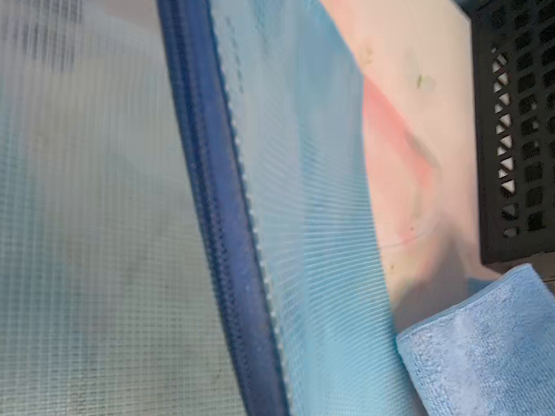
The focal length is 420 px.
Query: Compared with pixel (353, 177), is pixel (449, 186) closer to the camera?
Result: nope
Query: Given pixel (554, 48) and pixel (430, 312), return the one farther from the camera.
Result: pixel (554, 48)
Query: Estimate depth: pixel (75, 313).
Result: around 6.3 inches
Query: I need to know which of pixel (107, 284) and pixel (447, 11) is farther from the camera.
Result: pixel (447, 11)
Query: what is distance between pixel (353, 177) and pixel (75, 313)
Result: around 6.9 inches
